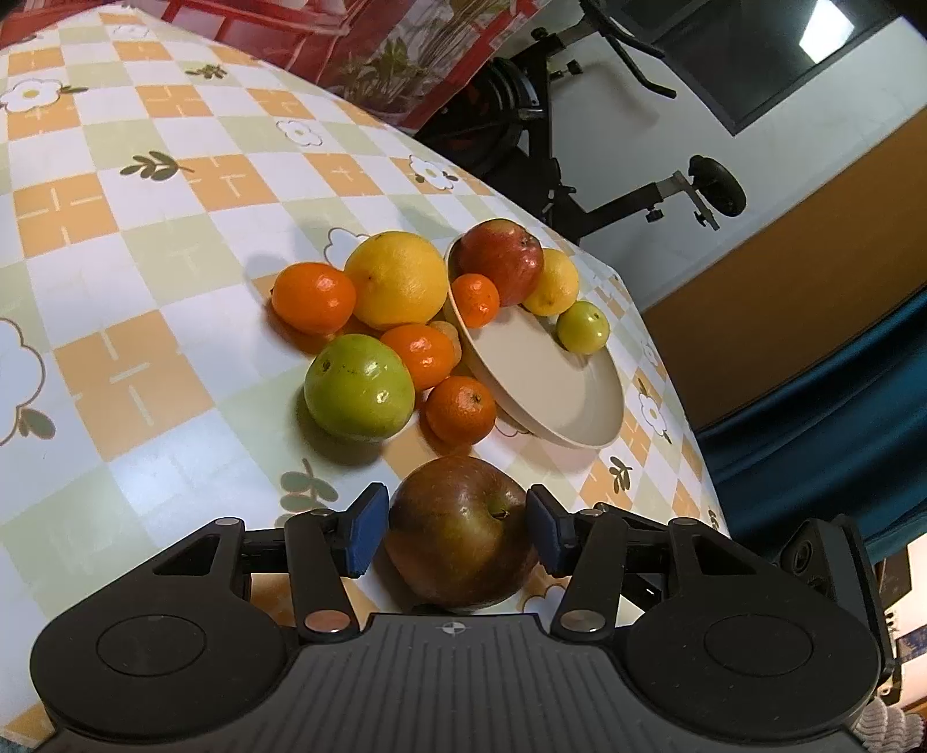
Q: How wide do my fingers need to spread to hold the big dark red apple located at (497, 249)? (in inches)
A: 2.5
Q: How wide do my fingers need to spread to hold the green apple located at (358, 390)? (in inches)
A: 1.8
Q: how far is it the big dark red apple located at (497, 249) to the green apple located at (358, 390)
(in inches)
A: 6.6
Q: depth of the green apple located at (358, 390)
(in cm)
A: 16.6
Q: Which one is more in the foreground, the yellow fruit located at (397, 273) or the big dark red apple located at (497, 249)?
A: yellow fruit
